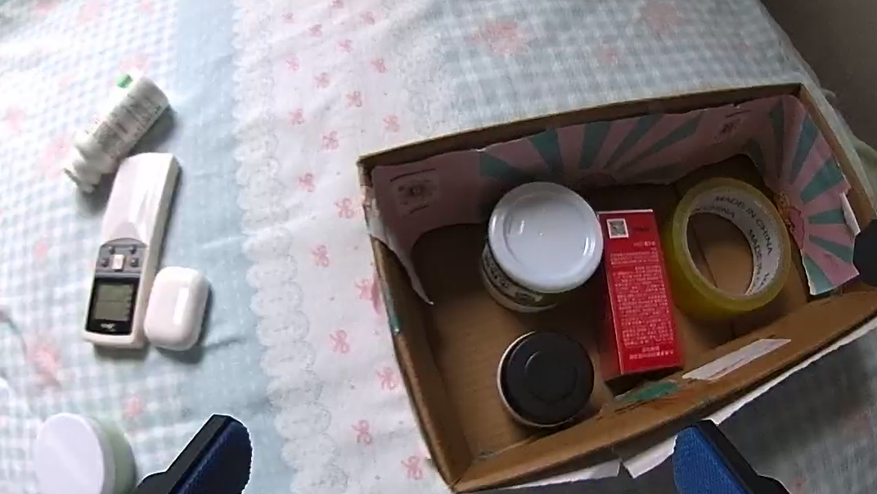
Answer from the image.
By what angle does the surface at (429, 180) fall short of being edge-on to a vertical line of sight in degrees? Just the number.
9
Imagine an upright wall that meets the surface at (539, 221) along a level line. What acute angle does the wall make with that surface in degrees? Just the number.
85
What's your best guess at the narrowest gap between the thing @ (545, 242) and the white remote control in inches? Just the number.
9.2
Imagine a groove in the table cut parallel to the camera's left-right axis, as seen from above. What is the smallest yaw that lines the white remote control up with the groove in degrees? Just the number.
88
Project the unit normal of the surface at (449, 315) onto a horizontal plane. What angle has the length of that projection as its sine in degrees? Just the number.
5
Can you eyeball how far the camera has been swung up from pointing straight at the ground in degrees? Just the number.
21
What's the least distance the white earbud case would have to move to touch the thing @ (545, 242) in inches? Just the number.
7.5
